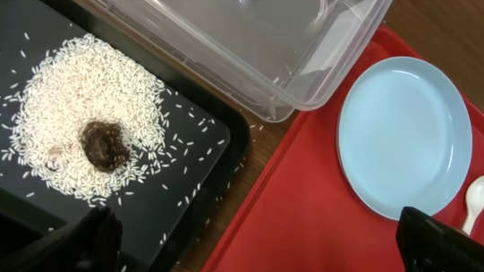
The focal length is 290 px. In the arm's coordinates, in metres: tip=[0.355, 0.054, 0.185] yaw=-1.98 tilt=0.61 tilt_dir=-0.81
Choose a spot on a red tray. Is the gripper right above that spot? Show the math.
Red tray: at (305, 233)
Spot straight below the gripper: (204, 172)
Gap right in the image ≈ 0.107 m
Gap up in the image ≈ -0.066 m
Image right, in the arm's axes = (cos(yaw), sin(yaw)) = (cos(-1.98), sin(-1.98)) = (-0.398, -0.917)
Image up, in the arm's axes = (-sin(yaw), cos(yaw)) = (0.917, -0.398)
Move = gap right × image right + gap up × image up = 0.107 × (-0.398, -0.917) + (-0.066) × (0.917, -0.398) = (-0.103, -0.072) m
Goal = tip + move = (0.355, 0.054) + (-0.103, -0.072) = (0.252, -0.018) m
Distance to move = √((-0.103)² + (-0.072)²) = 0.126 m
Lined up (within 0.02 m)? 0.126 ≥ 0.02, so no
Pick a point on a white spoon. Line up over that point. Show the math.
White spoon: at (479, 187)
Spot straight below the gripper: (204, 172)
Gap right in the image ≈ 0.343 m
Gap up in the image ≈ -0.021 m
Image right, in the arm's axes = (cos(yaw), sin(yaw)) = (cos(-1.98), sin(-1.98)) = (-0.398, -0.917)
Image up, in the arm's axes = (-sin(yaw), cos(yaw)) = (0.917, -0.398)
Move = gap right × image right + gap up × image up = 0.343 × (-0.398, -0.917) + (-0.021) × (0.917, -0.398) = (-0.156, -0.306) m
Goal = tip + move = (0.355, 0.054) + (-0.156, -0.306) = (0.199, -0.252) m
Distance to move = √((-0.156)² + (-0.306)²) = 0.343 m
Already lined up (within 0.02 m)? 0.343 ≥ 0.02, so no
